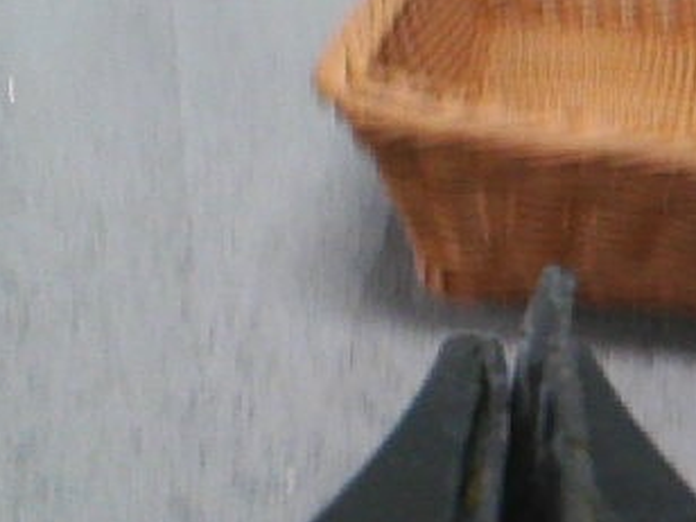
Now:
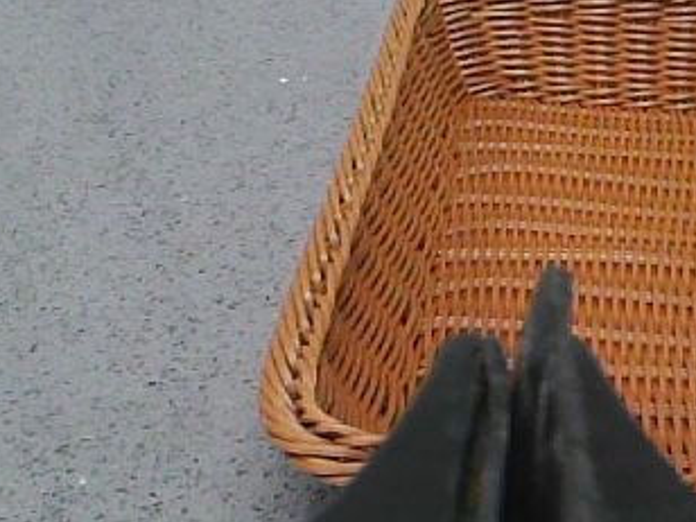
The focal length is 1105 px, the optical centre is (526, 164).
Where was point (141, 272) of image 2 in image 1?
[172, 118]
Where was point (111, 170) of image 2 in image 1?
[144, 58]
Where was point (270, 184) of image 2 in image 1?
[300, 73]
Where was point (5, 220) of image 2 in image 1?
[38, 81]
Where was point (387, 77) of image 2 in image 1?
out of view
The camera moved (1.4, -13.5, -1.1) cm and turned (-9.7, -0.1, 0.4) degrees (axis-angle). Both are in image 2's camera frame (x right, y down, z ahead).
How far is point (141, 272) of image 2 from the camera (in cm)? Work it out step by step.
In image 1: (172, 118)
Lens distortion: small
Without the rotation = (172, 118) rotated by (9.7, 0.1, -0.4) degrees = (166, -70)
Disparity in y = -70 - 272 = -342 px
Pixels from centre = -70 - 164 = -234 px
Depth = (focal length × move down - pixels from centre × move ahead) / disparity = (1105 × (-13.5) - (-234) × (-1.1)) / (-342) = (-14917.5 - 257.4) / (-342) = -15174.9 / (-342) = 44.4 cm
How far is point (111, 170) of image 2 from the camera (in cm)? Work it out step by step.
In image 1: (144, 58)
Lens distortion: small
Without the rotation = (144, 58) rotated by (9.7, 0.1, -0.4) degrees = (133, -133)
Disparity in y = -133 - 170 = -303 px
Pixels from centre = -133 - 164 = -297 px
Depth = (focal length × move down - pixels from centre × move ahead) / disparity = (1105 × (-13.5) - (-297) × (-1.1)) / (-303) = (-14917.5 - 326.7) / (-303) = -15244.2 / (-303) = 50.3 cm
